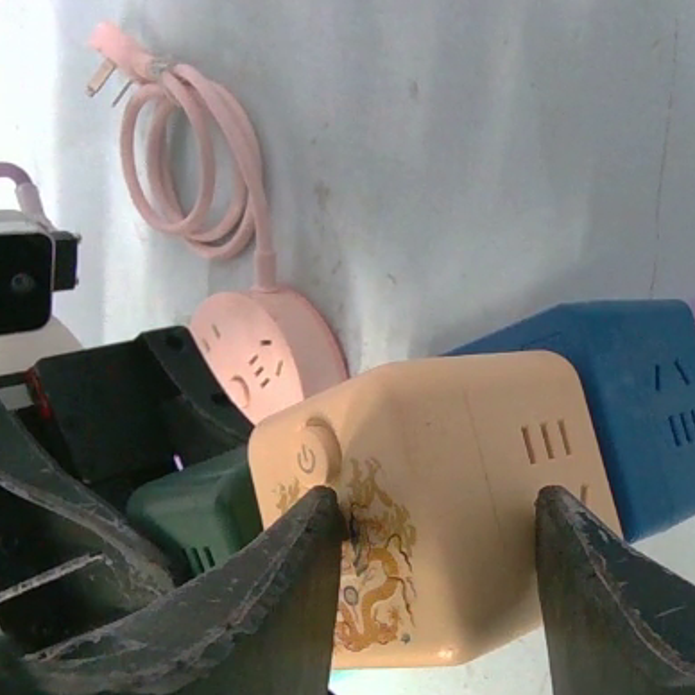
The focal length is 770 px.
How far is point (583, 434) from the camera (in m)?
0.167
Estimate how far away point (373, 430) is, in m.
0.142
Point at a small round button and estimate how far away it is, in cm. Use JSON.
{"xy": [316, 457], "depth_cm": 15.1}
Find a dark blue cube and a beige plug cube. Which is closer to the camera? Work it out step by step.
Dark blue cube: pixel (627, 341), depth ≈ 19.4 cm
Beige plug cube: pixel (437, 439), depth ≈ 14.2 cm
Comparison: 14.2 < 19.4
Closer to the camera: beige plug cube
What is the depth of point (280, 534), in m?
0.115
